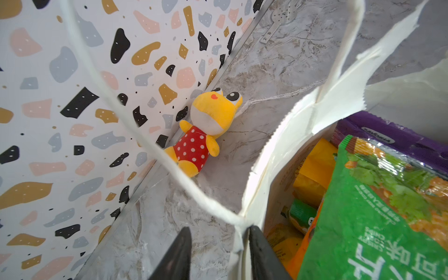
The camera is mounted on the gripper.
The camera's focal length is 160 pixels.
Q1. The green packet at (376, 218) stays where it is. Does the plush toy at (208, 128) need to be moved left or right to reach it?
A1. right

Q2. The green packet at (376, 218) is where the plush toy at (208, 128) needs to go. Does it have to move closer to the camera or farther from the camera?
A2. closer

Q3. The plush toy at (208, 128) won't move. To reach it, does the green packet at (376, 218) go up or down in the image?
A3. up

